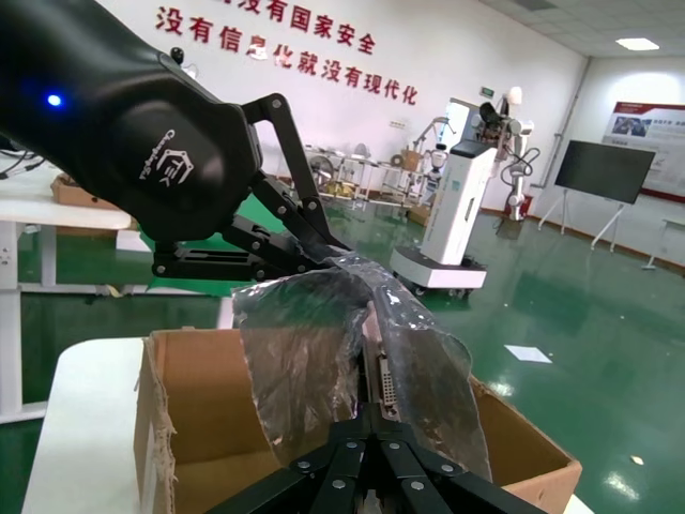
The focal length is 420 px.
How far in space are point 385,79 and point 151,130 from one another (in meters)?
6.79

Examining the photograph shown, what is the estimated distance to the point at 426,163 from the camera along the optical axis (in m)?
6.42

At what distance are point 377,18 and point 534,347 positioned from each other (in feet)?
17.23

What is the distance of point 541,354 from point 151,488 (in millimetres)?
2908

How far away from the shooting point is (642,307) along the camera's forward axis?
15.012ft

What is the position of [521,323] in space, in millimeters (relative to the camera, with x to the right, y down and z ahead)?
(1383, 503, 3259)

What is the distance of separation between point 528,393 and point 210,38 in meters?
5.52

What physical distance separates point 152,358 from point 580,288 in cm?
528.9

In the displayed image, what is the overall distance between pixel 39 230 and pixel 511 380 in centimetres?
323.1

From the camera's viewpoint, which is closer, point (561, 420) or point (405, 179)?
point (561, 420)

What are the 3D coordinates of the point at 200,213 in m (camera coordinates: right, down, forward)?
(-0.073, -0.023, 0.212)

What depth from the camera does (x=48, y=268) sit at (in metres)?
2.05

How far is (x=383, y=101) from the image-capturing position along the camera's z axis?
6.47 meters

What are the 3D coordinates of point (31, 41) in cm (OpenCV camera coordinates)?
(-12.6, -8.8, 16.6)

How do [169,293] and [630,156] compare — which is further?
[630,156]

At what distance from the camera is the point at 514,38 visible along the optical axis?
694.9cm

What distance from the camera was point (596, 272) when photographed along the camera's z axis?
5762 millimetres

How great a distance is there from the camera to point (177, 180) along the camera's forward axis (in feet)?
0.66

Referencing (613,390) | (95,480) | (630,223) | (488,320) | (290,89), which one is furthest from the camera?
(630,223)

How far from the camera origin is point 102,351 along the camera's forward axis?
24.48 inches

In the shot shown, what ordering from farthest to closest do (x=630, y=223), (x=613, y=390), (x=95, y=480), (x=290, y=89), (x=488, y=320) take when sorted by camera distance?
(x=630, y=223) > (x=290, y=89) > (x=488, y=320) > (x=613, y=390) > (x=95, y=480)

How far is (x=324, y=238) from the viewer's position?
22.8 centimetres

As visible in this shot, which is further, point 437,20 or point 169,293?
point 437,20
